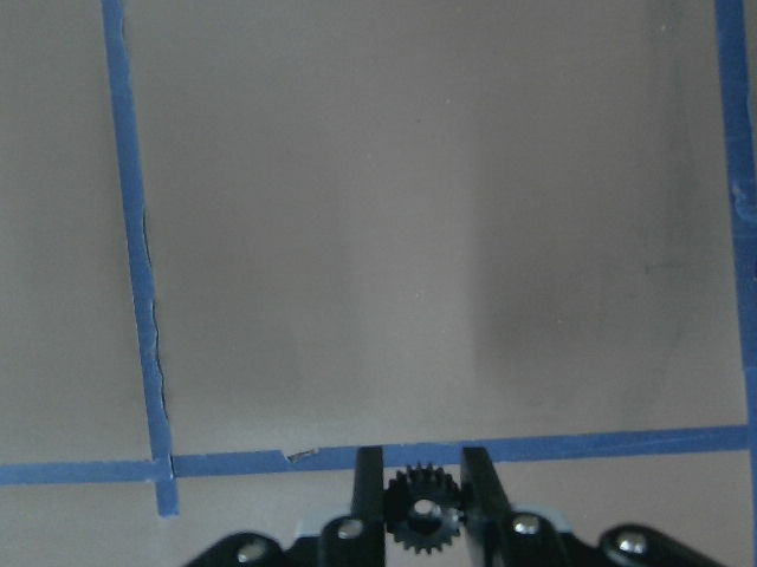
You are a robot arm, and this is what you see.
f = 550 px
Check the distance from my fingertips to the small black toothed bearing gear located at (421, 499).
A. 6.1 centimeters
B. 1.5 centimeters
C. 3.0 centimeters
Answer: B. 1.5 centimeters
